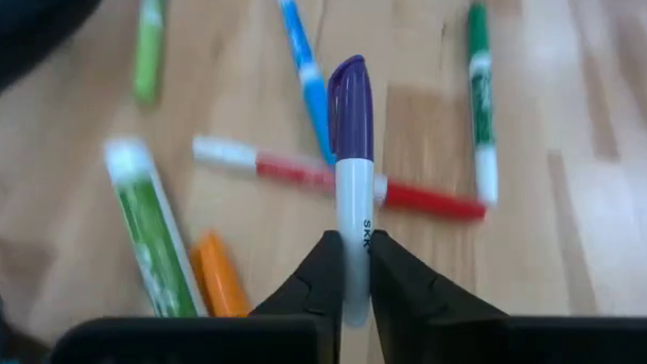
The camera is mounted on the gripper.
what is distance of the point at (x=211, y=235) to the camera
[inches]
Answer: 5.5
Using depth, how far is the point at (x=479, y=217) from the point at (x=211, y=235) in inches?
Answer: 4.8
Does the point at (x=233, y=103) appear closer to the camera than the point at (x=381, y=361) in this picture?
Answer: Nope
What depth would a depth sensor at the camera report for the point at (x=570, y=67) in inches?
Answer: 8.4
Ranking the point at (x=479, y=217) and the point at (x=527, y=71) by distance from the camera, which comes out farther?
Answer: point at (x=527, y=71)
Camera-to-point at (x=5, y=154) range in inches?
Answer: 6.0
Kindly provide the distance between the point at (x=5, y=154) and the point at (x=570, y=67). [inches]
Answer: 12.1
